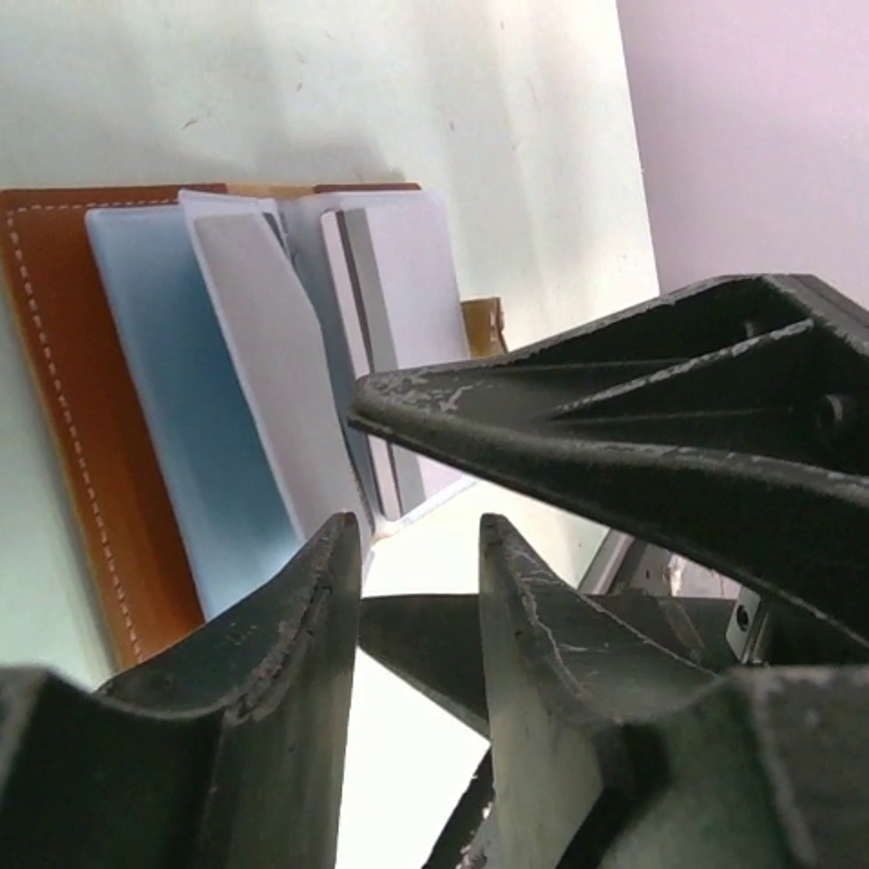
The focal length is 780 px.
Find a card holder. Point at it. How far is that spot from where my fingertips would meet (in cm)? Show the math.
Where the fingertips would meet: at (417, 530), depth ≈ 14.9 cm
Card holder: at (44, 344), depth ≈ 14.3 cm
Forward = object depth − fingertip depth = 14.3 − 14.9 = -0.6 cm
Right of the fingertips ≈ -6.9 cm
Down from the fingertips ≈ -3.5 cm
Distance = √(forward² + right² + down²) = √((-0.6)² + (-6.9)² + (-3.5)²) = 7.8 cm
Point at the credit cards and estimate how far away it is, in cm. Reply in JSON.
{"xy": [270, 361], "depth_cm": 16.7}
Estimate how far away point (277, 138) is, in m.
0.207
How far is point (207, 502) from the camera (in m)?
0.164
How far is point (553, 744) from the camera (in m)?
0.061
